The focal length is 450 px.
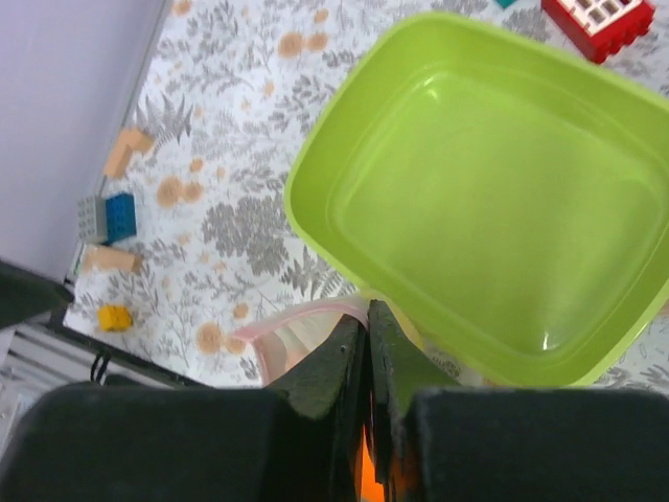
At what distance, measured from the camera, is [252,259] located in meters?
0.580

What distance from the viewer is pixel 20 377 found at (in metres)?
0.702

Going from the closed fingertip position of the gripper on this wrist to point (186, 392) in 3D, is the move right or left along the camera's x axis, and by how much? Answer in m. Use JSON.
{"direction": "left", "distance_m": 0.023}

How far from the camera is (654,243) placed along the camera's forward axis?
39.2cm

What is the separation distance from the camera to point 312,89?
1.949 feet

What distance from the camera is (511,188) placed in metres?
0.464

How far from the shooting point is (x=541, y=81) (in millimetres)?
439

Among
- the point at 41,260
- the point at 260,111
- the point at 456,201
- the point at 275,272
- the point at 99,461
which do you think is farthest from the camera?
the point at 41,260

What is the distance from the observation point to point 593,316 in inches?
16.04

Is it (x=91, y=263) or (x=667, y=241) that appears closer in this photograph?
(x=667, y=241)

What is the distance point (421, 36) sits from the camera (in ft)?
1.562

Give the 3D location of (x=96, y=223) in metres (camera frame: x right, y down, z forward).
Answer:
(-0.327, -0.038, 0.650)

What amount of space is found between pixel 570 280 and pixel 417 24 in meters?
0.305

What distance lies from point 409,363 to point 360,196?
17.76 inches

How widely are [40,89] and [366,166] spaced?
19.80 inches

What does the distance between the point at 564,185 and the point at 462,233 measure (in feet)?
0.373

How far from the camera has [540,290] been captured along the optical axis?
0.434 metres

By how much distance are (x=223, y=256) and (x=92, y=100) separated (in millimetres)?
380

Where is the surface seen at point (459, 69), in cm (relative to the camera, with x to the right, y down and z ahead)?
(14.1, -20.4, 49.9)

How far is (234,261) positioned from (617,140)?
455 millimetres

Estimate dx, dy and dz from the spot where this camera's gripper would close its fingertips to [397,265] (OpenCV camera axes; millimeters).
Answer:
(59, -4, 348)

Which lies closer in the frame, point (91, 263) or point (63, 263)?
point (91, 263)

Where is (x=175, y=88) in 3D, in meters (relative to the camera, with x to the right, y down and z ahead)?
(-0.236, -0.242, 0.694)

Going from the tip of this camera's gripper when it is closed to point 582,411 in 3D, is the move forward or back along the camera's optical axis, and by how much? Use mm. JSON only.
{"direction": "back", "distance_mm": 117}

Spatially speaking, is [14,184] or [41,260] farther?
[41,260]

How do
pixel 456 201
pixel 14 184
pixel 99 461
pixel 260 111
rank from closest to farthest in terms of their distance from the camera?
pixel 99 461 → pixel 456 201 → pixel 260 111 → pixel 14 184

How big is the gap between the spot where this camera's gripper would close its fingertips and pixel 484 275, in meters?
0.342
